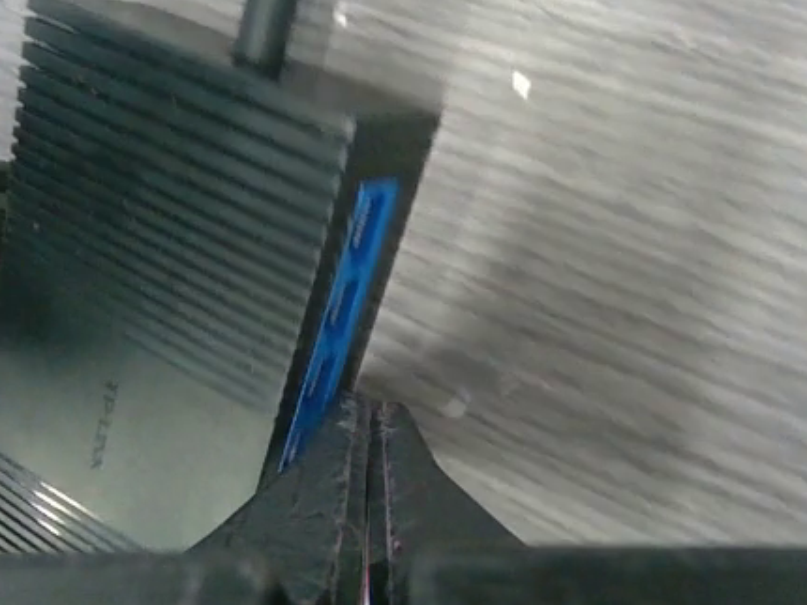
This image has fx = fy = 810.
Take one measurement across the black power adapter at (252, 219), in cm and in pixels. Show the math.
Physical span ≈ 6.8 cm
Opposite edges: (10, 190), (399, 238)
Apparent span = √((399 - 10)² + (238 - 190)²) = 392 px
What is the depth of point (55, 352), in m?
0.145
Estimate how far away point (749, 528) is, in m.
0.126
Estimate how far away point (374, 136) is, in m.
0.116
